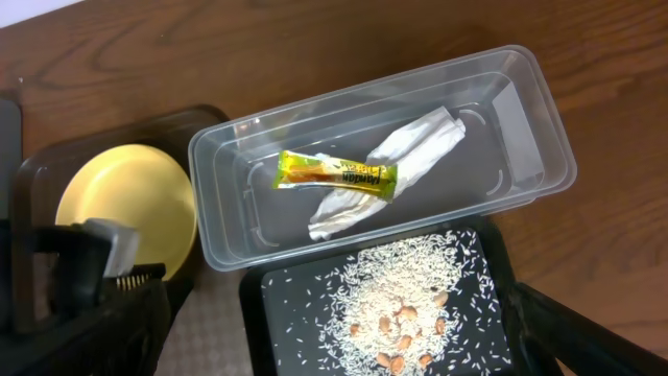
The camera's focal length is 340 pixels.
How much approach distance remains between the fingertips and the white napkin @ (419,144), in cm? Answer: 27.8 cm
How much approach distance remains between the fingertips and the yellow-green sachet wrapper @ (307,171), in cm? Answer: 27.2 cm
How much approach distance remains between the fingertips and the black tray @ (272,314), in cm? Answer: 21.2 cm
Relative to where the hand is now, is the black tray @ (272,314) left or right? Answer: left
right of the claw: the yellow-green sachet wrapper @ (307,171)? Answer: no
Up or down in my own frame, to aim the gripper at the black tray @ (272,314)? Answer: down
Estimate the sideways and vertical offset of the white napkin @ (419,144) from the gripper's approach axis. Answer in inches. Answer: right 3.6 in / down 1.5 in
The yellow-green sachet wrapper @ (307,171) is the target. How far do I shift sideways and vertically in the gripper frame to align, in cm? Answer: left 2.8 cm / down 6.8 cm
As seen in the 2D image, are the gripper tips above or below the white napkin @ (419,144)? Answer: below
